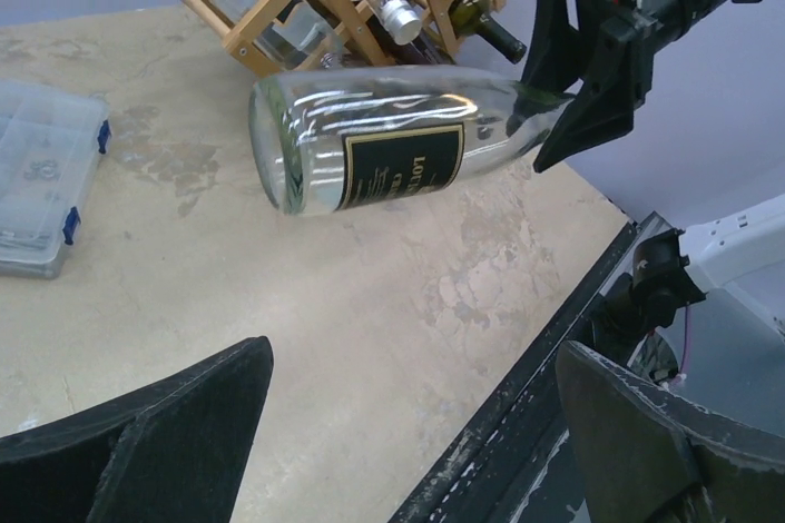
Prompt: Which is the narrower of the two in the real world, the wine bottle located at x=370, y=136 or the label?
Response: label

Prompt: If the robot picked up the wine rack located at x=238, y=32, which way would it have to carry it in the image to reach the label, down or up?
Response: down

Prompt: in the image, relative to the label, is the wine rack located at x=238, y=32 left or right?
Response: left

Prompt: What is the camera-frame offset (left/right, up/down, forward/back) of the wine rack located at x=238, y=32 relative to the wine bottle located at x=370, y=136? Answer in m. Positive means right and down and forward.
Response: -0.148, -0.147, 0.181

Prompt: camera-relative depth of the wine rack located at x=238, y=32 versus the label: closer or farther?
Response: farther

